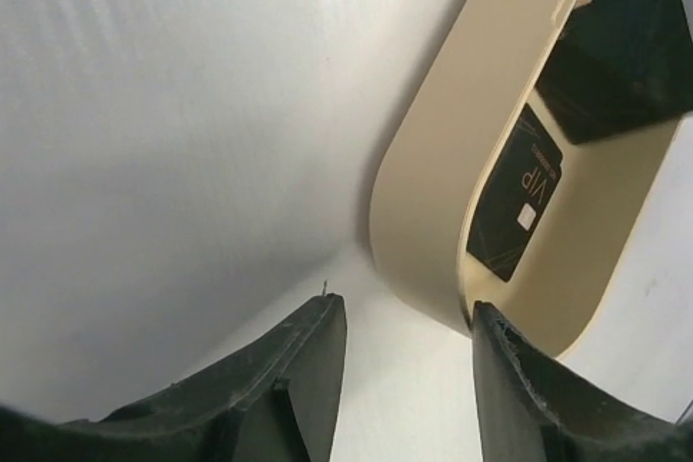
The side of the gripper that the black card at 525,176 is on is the right.
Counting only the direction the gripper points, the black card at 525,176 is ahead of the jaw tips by 0.079m.
